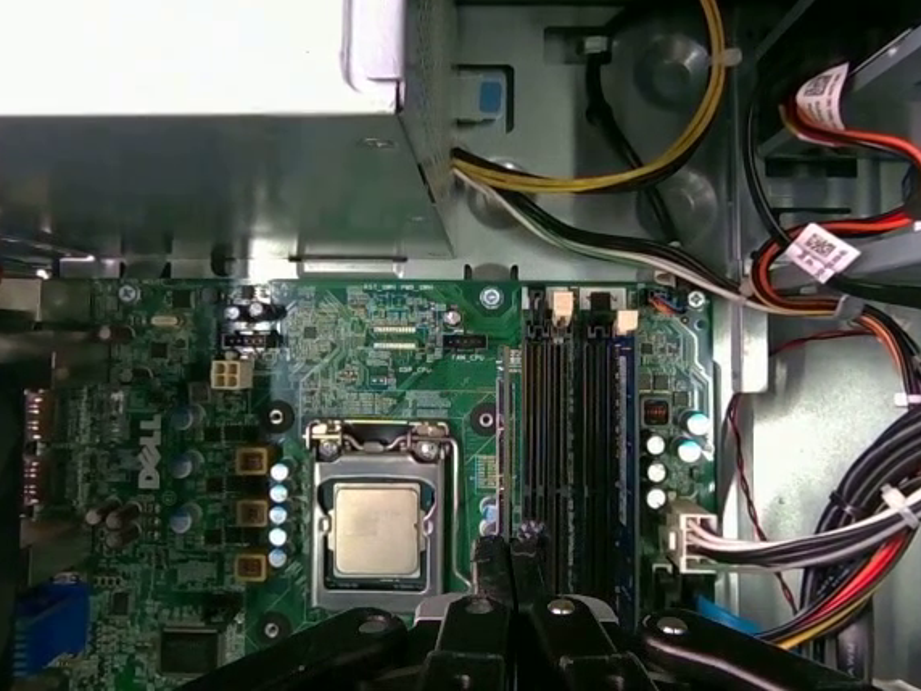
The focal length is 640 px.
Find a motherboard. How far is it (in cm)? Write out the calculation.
Location: (297, 453)
Endpoints: (37, 485), (714, 485)
Size in pixels = 714 - 37 = 677 px
Physical size ≈ 24.1 cm
Distance = focal length * physical size / size in pixels = 640 * 24.1 / 677 = 22.8 cm
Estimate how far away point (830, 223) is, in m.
0.18
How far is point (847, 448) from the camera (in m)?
0.24
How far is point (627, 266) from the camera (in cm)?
23.2
